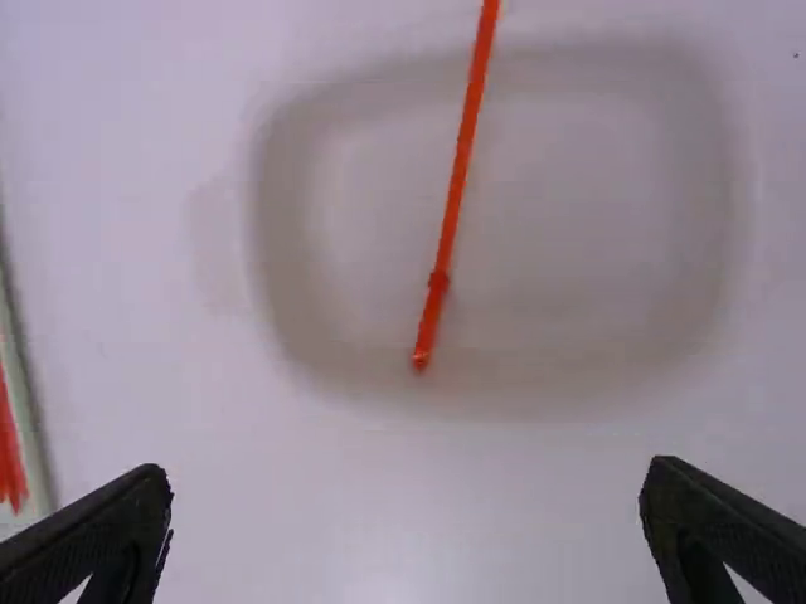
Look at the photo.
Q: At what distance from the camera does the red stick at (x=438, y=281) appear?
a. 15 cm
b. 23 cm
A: b
